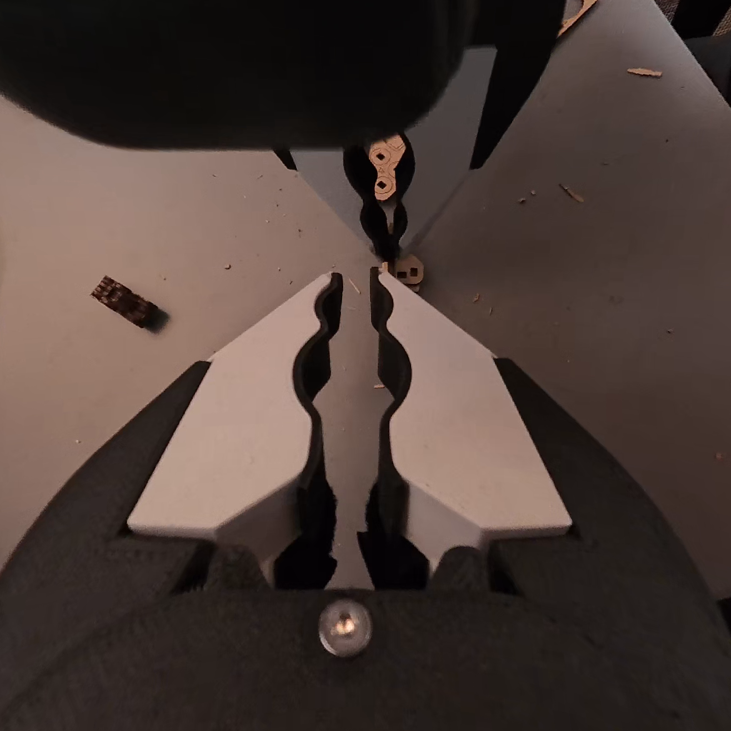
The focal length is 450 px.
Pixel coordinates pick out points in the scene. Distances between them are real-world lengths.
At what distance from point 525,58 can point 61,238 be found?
233mm

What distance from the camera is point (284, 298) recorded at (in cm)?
21.0

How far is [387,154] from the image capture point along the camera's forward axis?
0.218 metres

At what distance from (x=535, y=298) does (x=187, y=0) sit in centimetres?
19.7

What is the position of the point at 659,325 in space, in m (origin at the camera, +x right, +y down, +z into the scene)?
(0.128, -0.019, 0.196)

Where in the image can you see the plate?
(383,169)

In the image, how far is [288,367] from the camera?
0.308ft

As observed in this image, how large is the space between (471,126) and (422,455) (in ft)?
0.327

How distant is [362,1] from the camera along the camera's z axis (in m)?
0.026

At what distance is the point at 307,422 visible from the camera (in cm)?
8.2

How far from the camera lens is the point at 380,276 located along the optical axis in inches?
4.98

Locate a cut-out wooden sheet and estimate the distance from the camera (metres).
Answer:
[579,4], 0.234 metres

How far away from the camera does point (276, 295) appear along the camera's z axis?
8.29 inches

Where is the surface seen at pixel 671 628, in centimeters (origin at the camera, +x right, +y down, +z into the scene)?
(3.6, 3.0, 5.8)

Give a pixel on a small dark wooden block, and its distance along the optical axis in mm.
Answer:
(126, 304), 199 mm

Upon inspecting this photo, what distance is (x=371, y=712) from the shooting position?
1.91 inches
